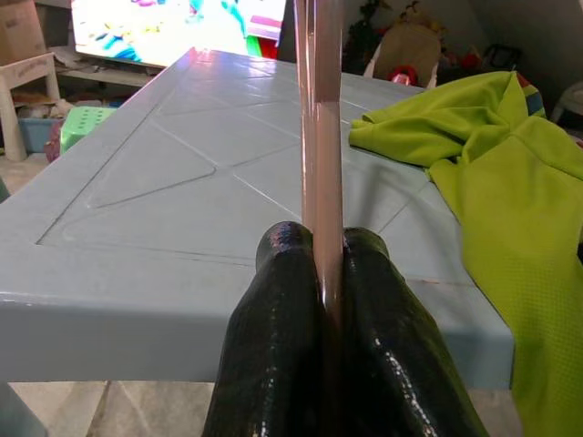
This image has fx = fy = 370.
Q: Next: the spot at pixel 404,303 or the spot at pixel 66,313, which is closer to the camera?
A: spot at pixel 404,303
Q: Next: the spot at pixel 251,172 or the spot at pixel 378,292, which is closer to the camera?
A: spot at pixel 378,292
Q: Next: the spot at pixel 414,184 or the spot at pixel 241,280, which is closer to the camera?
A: spot at pixel 241,280
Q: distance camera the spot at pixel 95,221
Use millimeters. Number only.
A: 161
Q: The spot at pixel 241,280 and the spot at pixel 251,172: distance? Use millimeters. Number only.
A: 110
